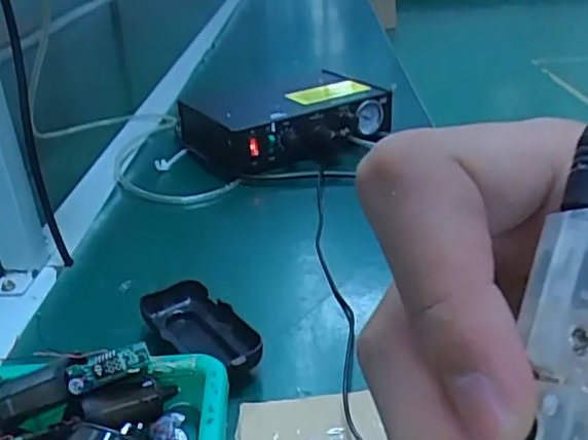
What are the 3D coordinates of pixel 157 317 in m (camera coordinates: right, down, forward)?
(-0.106, 0.076, 0.479)

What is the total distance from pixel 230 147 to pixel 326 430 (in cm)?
43.1

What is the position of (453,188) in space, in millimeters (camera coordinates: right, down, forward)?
(26, -5, 98)

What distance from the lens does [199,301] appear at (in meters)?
0.482

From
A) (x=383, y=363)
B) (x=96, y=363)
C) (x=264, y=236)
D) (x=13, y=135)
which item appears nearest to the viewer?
(x=383, y=363)

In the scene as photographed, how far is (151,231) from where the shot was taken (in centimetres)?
67.4

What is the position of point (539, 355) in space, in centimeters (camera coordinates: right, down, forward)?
(3.8, 2.1, 9.6)

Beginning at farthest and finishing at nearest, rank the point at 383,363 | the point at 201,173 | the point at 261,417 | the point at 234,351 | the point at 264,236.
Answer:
the point at 201,173
the point at 264,236
the point at 234,351
the point at 261,417
the point at 383,363

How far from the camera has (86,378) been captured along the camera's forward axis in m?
0.311

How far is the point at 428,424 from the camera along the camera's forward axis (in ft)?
0.338

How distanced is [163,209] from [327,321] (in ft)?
0.943

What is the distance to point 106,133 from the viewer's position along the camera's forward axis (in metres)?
0.960

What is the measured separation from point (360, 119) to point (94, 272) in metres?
0.378

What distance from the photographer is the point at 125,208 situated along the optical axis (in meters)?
0.682

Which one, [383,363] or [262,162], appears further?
[262,162]

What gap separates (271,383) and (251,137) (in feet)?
1.212

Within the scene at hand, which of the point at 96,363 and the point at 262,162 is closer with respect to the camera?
the point at 96,363

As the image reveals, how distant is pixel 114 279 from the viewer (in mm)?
563

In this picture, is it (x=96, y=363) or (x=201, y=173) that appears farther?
(x=201, y=173)

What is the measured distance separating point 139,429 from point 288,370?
0.146 metres

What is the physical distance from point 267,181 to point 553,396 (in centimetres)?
62.8

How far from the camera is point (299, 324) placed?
47.7cm

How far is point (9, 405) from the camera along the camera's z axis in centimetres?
31.2
